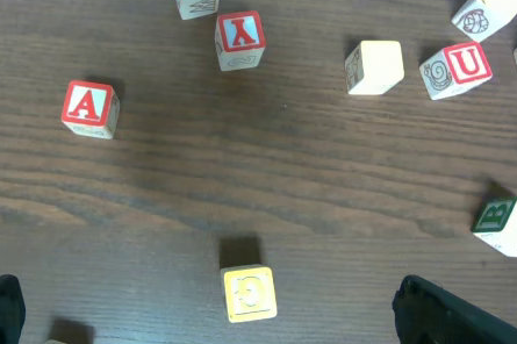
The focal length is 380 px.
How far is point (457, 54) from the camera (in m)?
0.272
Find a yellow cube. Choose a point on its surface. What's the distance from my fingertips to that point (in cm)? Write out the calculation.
Where the fingertips would meet: pixel (202, 297), depth ≈ 9.5 cm
Yellow cube: pixel (248, 279), depth ≈ 23.3 cm
Ahead = object depth - fingertip depth = 23.3 - 9.5 = 13.8 cm
Right of the fingertips ≈ 2.7 cm
Down from the fingertips ≈ 3.7 cm
Total distance = sqrt(ahead^2 + right^2 + down^2) = sqrt(13.8^2 + 2.7^2 + 3.7^2) = 14.5 cm
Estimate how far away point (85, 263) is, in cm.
25.9
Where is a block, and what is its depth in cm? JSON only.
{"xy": [490, 8], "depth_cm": 28.1}
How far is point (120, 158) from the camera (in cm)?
27.5
